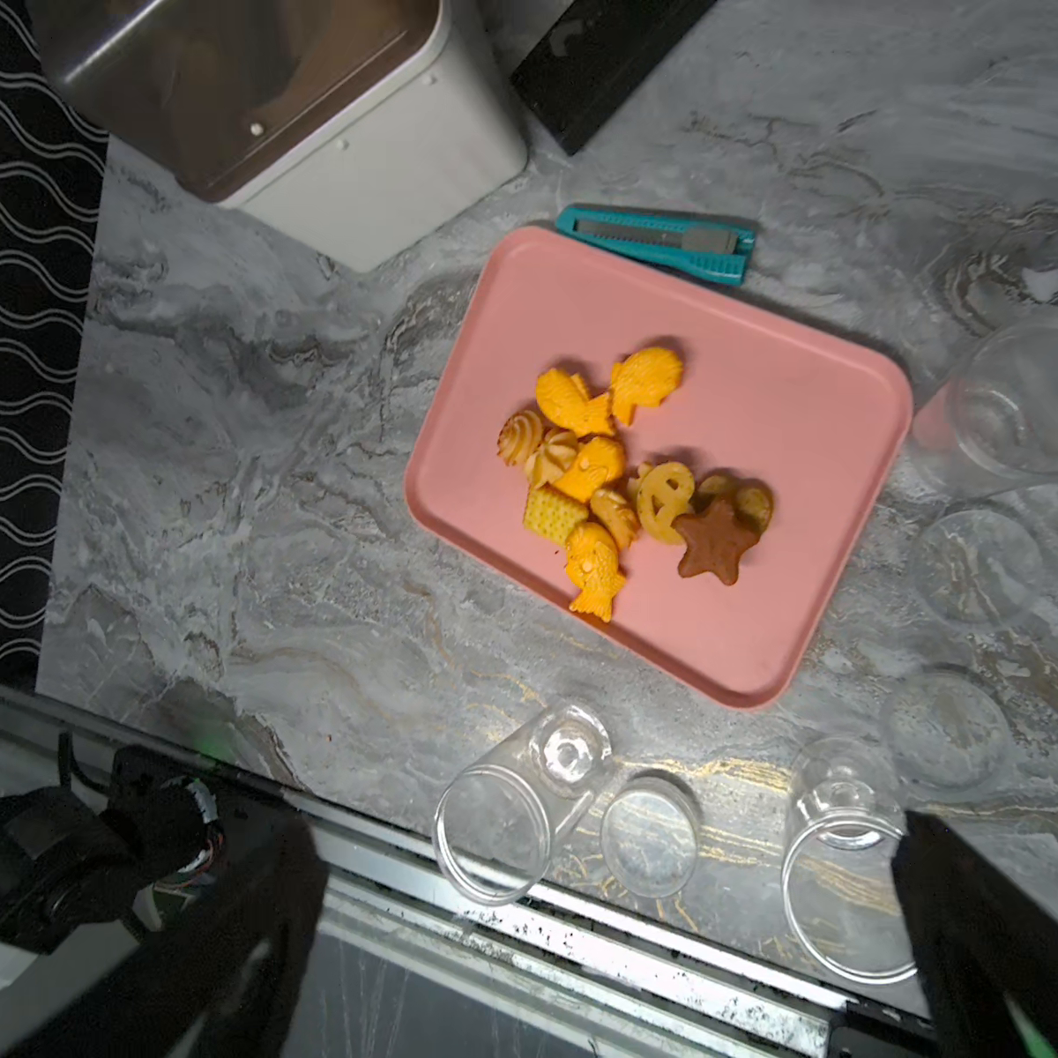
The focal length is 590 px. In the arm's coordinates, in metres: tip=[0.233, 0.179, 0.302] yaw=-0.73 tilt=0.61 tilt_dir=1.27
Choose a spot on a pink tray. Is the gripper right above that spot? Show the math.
Pink tray: pixel (801, 413)
Where the gripper would land: (748, 645)
Offset right in the picture ≈ 0.035 m
Offset up in the picture ≈ 0.136 m
Picture right, in the arm's axes = (cos(yaw), sin(yaw)) = (cos(-0.73), sin(-0.73)) = (0.745, -0.667)
Picture up, in the arm's axes = (-sin(yaw), cos(yaw)) = (0.667, 0.745)
Move = offset right × picture right + offset up × picture up = 0.035 × (0.745, -0.667) + 0.136 × (0.667, 0.745) = (0.117, 0.078) m
New position = tip + move = (0.233, 0.179) + (0.117, 0.078) = (0.350, 0.257) m
Distance to move = √(0.117² + 0.078²) = 0.141 m
Lined up (within 0.02 m)? 0.141 ≥ 0.02, so no
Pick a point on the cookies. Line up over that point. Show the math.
Cookies: pixel (595, 472)
Where the gripper would land: (748, 645)
Offset right in the picture ≈ -0.096 m
Offset up in the picture ≈ 0.104 m
Picture right, in the arm's axes = (cos(yaw), sin(yaw)) = (cos(-0.73), sin(-0.73)) = (0.745, -0.667)
Picture up, in the arm's axes = (-sin(yaw), cos(yaw)) = (0.667, 0.745)
Move = offset right × picture right + offset up × picture up = -0.096 × (0.745, -0.667) + 0.104 × (0.667, 0.745) = (-0.002, 0.142) m
New position = tip + move = (0.233, 0.179) + (-0.002, 0.142) = (0.231, 0.321) m
Distance to move = √((-0.002)² + 0.142²) = 0.142 m
Already lined up (within 0.02 m)? 0.142 ≥ 0.02, so no
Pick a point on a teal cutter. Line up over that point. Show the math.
Teal cutter: pixel (654, 243)
Where the gripper would land: (748, 645)
Offset right in the picture ≈ -0.058 m
Offset up in the picture ≈ 0.249 m
Picture right, in the arm's axes = (cos(yaw), sin(yaw)) = (cos(-0.73), sin(-0.73)) = (0.745, -0.667)
Picture up, in the arm's axes = (-sin(yaw), cos(yaw)) = (0.667, 0.745)
Move = offset right × picture right + offset up × picture up = -0.058 × (0.745, -0.667) + 0.249 × (0.667, 0.745) = (0.123, 0.224) m
New position = tip + move = (0.233, 0.179) + (0.123, 0.224) = (0.356, 0.403) m
Distance to move = √(0.123² + 0.224²) = 0.256 m
Already lined up (within 0.02 m)? 0.256 ≥ 0.02, so no
